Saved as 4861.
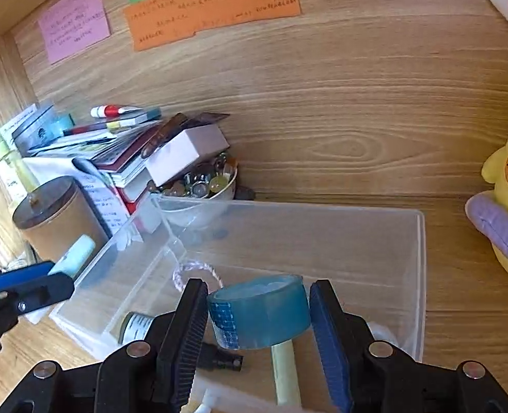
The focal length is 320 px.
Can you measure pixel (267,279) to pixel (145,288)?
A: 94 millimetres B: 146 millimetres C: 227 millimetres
C: 227 millimetres
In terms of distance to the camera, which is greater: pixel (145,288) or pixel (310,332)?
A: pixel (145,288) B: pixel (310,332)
A: pixel (145,288)
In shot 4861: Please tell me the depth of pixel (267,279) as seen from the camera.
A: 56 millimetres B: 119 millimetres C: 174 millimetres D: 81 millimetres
B: 119 millimetres
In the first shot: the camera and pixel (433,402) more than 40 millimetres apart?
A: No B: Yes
B: Yes
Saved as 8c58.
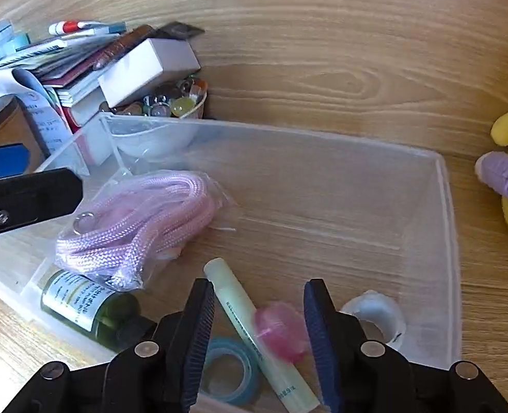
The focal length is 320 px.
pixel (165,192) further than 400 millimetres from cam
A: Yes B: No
B: No
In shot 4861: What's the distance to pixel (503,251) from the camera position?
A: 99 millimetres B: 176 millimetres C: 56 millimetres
B: 176 millimetres
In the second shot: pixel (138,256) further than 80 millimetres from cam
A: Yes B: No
A: Yes
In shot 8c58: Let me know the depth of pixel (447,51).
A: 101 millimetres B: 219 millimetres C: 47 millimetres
B: 219 millimetres
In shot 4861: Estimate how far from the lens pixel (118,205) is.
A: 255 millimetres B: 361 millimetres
B: 361 millimetres
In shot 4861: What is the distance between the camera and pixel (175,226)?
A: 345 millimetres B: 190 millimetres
A: 345 millimetres
